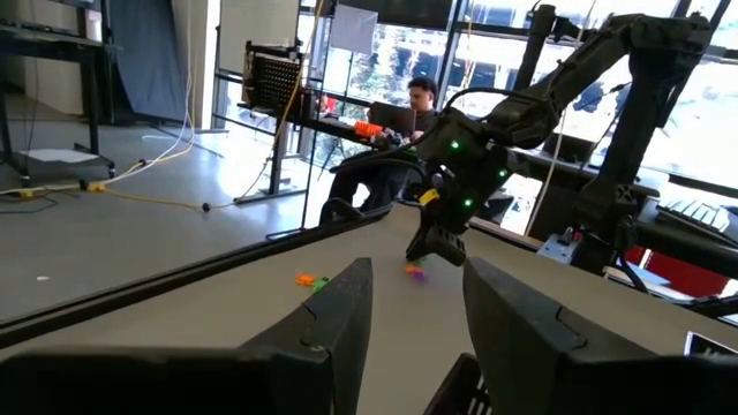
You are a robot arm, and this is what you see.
### I want the one farther from the camera, point (590, 297) or point (330, 129).
The more distant is point (330, 129).

### In three-dimensional space, how far apart are point (275, 117) and point (619, 317)?
Roughly 225.7 centimeters in a straight line.

### Tell which is farther away: point (619, 317) or point (542, 62).
Point (542, 62), it's more distant.

